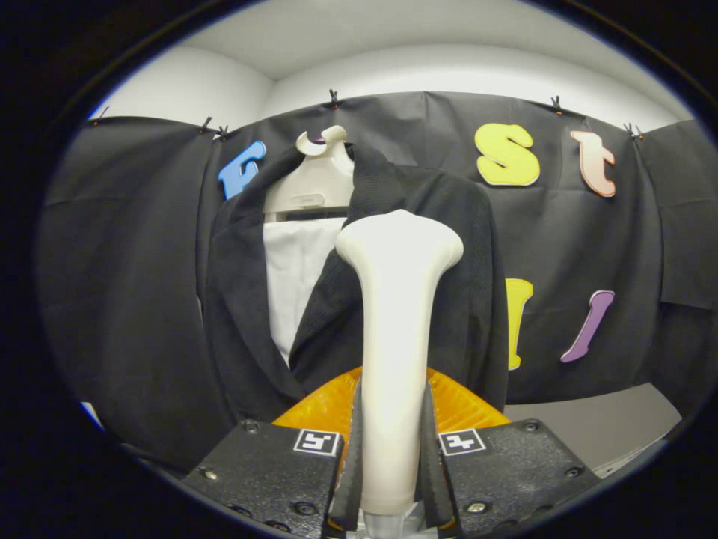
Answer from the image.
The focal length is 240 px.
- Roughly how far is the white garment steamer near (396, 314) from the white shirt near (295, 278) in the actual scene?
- 15.3 centimeters
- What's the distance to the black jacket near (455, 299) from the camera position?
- 20.1 centimeters
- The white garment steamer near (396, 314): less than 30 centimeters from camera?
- yes
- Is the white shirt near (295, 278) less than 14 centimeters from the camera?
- no
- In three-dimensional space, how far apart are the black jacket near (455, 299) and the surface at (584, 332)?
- 68.4 centimeters
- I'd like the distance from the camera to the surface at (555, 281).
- 50.2 centimeters
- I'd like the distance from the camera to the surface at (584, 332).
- 46.9 centimeters
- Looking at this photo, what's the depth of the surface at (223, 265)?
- 26.3 centimeters
